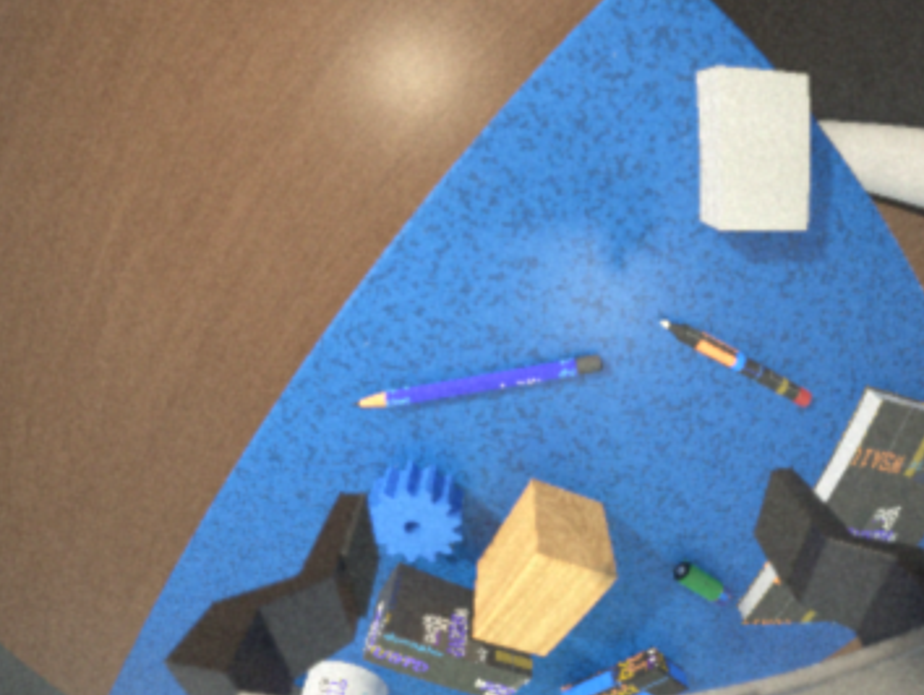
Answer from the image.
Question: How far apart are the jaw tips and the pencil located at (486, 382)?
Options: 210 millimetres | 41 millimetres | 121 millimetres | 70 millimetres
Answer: 121 millimetres

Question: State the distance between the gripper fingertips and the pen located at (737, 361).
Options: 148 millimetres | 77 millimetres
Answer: 148 millimetres

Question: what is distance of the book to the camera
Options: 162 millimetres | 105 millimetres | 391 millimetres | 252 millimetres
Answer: 252 millimetres

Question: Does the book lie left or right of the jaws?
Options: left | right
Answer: right

